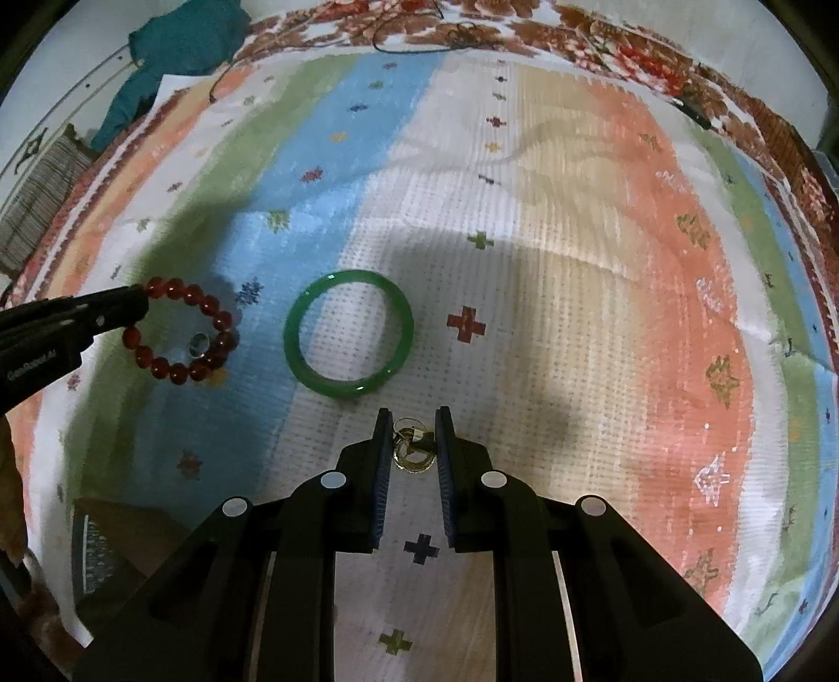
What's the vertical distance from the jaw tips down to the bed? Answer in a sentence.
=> The fingertips are 2.4 cm off the bed.
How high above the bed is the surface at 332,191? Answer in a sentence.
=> Relative to the bed, the height of the surface at 332,191 is 0.0 cm.
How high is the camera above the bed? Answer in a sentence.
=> The lens's height over the bed is 15.7 cm.
